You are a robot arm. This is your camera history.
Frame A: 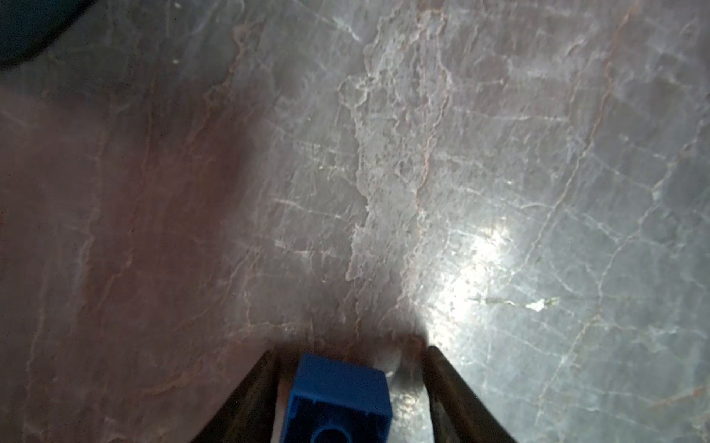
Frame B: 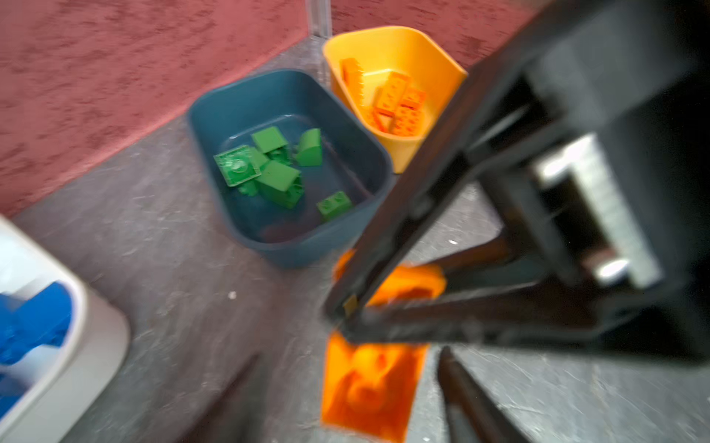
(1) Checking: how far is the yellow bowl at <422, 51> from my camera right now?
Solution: Around 0.395 metres
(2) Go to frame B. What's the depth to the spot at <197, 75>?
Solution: Around 0.419 metres
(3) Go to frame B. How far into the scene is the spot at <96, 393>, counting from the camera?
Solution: Around 0.191 metres
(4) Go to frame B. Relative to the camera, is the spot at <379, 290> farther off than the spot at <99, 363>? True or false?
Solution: False
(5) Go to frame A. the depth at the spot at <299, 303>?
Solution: Around 0.097 metres
